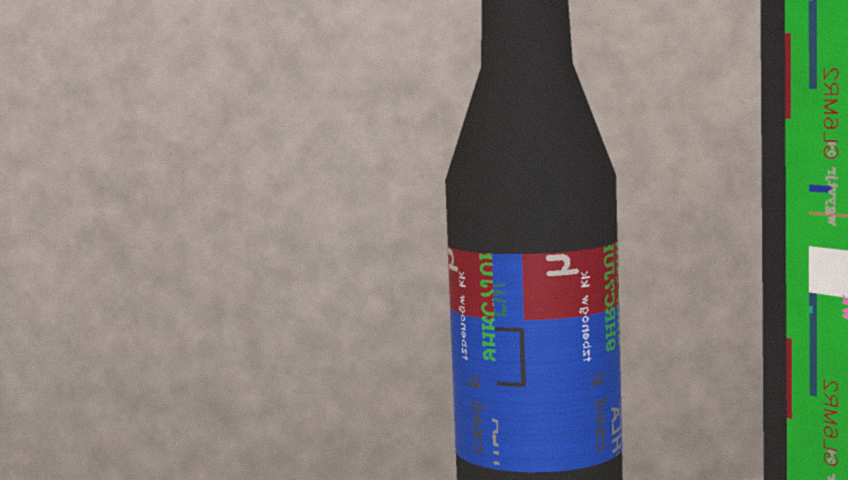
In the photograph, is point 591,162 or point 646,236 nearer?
point 591,162

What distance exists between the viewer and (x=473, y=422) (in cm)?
46.0

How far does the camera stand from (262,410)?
2.887m

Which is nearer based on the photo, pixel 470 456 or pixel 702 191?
pixel 470 456

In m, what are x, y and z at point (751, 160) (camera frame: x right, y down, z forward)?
(0.647, -0.157, 2.621)

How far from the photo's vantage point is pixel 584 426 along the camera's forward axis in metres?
0.452

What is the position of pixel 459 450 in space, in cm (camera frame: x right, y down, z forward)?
(1.3, 7.5, 47.1)

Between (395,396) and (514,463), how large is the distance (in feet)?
7.842

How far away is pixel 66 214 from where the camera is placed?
2.908 meters

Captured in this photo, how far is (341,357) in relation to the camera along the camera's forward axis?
9.307ft

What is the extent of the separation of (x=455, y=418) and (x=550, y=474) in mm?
42

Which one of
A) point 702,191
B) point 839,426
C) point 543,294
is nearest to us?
point 839,426

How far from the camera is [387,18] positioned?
2.716m

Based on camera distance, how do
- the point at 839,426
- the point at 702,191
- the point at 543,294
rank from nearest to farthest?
1. the point at 839,426
2. the point at 543,294
3. the point at 702,191

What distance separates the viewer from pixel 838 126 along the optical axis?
352 mm

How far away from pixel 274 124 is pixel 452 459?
0.804 m

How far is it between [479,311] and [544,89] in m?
0.078

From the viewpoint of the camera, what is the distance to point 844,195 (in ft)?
1.158

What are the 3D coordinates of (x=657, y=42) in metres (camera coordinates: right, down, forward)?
(0.462, -0.391, 2.623)

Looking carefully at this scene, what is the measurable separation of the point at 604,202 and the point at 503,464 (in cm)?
9.6

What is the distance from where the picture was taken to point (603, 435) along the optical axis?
45.7 centimetres

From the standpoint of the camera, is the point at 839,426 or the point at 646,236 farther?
the point at 646,236

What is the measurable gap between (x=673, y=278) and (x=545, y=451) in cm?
228.0
